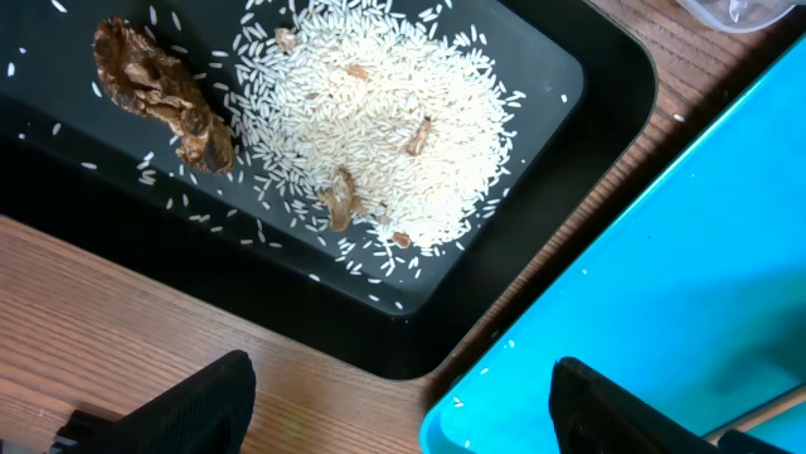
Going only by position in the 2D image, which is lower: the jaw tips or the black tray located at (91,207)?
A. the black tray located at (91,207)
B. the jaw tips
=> B
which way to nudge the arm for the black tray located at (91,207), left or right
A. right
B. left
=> B
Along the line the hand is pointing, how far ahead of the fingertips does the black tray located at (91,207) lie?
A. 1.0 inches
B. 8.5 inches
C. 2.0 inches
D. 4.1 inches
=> D
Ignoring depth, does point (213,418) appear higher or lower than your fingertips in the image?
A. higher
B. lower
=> B
